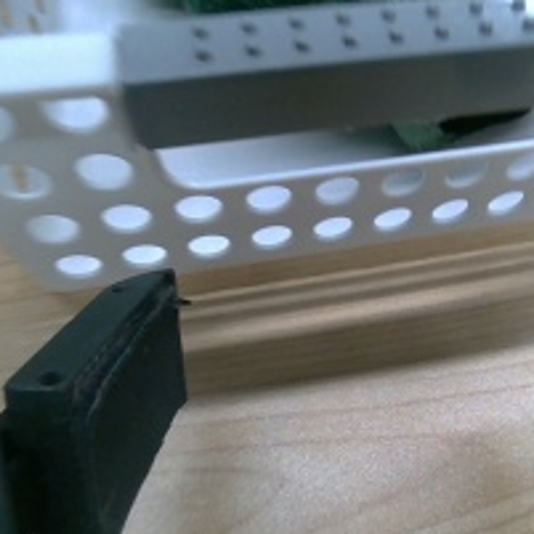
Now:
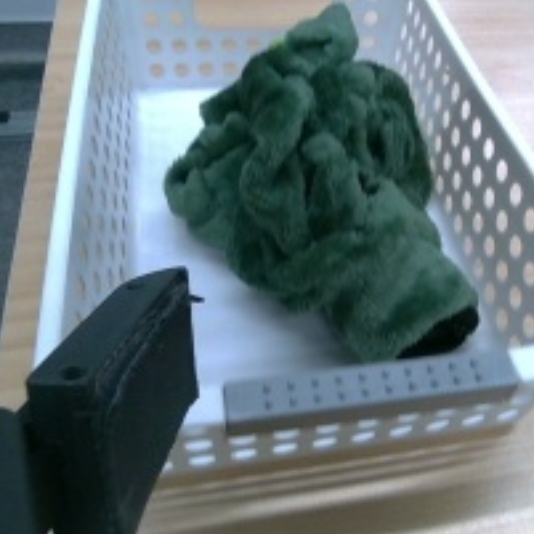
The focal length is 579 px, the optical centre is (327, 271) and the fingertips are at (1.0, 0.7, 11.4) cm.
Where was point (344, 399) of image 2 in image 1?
[354, 49]
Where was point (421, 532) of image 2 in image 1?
[483, 356]
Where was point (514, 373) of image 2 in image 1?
out of view
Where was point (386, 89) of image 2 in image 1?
out of view
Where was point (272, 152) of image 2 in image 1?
out of view
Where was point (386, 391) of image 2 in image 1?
[437, 37]
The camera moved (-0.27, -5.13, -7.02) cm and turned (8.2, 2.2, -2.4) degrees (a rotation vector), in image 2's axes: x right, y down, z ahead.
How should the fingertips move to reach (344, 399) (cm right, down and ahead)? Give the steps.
Same point in image 1: (354, 49)
Lens distortion: small
Without the rotation = (354, 49) rotated by (-8.2, -2.2, 2.4) degrees = (338, 141)
Disparity in y = 141 − 399 = -258 px
Pixels from centre = 141 − 271 = -130 px
Depth = (focal length × move down − pixels from centre × move ahead) / disparity = (579 × (-5.13) − (-130) × (-7.02)) / (-258) = (-2970.27 − 912.6) / (-258) = -3882.87 / (-258) = 15.0 cm
Right of the camera = (x − centre x) × depth / focal length = (344 − 327) × 15.0 / 579 = 0.4 cm
Down from the camera = (y − centre y) × depth / focal length = (399 − 271) × 15.0 / 579 = 3.3 cm
From the fingertips = (right, down, depth) − fingertips = (0.4, 3.3, 15.0) − (1.0, 0.7, 11.4) = (-0.6, 2.6, 3.6) cm
Is that point where the fingertips would close? no
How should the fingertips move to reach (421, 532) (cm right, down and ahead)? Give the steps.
Same point in image 1: (483, 356)
Lens distortion: small
Without the rotation = (483, 356) rotated by (-8.2, -2.2, 2.4) degrees = (459, 448)
Disparity in y = 448 − 532 = -84 px
Pixels from centre = 448 − 271 = 177 px
Depth = (focal length × move down − pixels from centre × move ahead) / disparity = (579 × (-5.13) − 177 × (-7.02)) / (-84) = (-2970.27 − (-1242.54)) / (-84) = -1727.73 / (-84) = 20.6 cm
Right of the camera = (x − centre x) × depth / focal length = (421 − 327) × 20.6 / 579 = 3.3 cm
Down from the camera = (y − centre y) × depth / focal length = (532 − 271) × 20.6 / 579 = 9.3 cm
From the fingertips = (right, down, depth) − fingertips = (3.3, 9.3, 20.6) − (1.0, 0.7, 11.4) = (2.3, 8.6, 9.2) cm
Is that point where the fingertips would close? no
